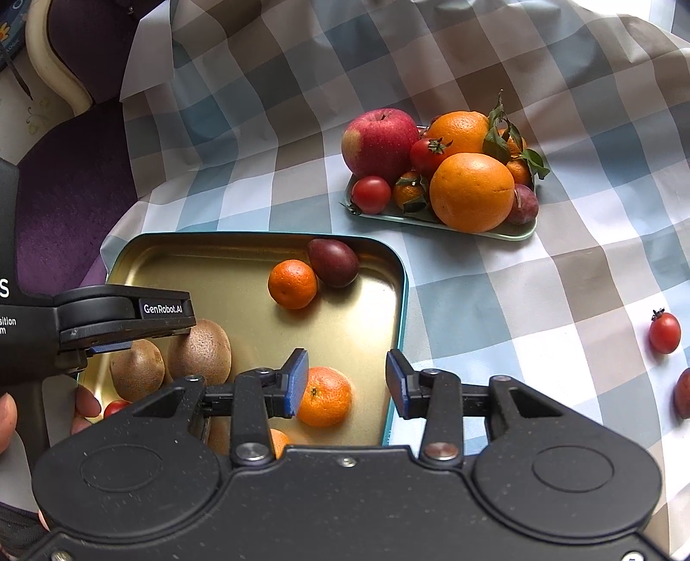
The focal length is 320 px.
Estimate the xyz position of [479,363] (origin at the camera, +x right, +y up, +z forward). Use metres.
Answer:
(0.096, -0.059, 0.217)

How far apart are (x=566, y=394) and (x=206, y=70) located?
1.795 feet

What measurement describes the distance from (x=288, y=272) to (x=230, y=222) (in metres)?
0.140

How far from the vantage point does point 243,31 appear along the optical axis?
1.002 ft

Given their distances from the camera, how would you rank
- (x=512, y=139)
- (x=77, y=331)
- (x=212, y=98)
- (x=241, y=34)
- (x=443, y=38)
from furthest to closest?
(x=212, y=98) → (x=241, y=34) → (x=443, y=38) → (x=512, y=139) → (x=77, y=331)

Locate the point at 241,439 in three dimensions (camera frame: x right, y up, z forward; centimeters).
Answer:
(-2.3, -3.4, 6.1)

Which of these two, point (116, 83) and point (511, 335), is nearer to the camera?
point (511, 335)

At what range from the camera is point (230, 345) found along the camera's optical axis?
243 millimetres

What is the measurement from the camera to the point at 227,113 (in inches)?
15.58

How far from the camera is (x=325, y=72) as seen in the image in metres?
0.343

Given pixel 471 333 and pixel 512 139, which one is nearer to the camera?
pixel 471 333

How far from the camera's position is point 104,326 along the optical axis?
0.087 metres

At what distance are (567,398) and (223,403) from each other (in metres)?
0.230

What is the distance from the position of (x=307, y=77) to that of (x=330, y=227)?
0.706 ft

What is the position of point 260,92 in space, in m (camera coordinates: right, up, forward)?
(-0.120, 0.258, 0.370)

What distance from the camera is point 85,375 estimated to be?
0.241 metres

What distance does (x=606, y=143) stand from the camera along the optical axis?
0.814 feet

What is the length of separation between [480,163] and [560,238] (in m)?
0.116

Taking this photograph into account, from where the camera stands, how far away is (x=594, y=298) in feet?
0.721

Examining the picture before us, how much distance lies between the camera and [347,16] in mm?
292

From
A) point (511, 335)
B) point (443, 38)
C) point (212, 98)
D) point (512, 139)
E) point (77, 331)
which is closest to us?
point (77, 331)

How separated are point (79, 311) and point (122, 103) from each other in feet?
1.489
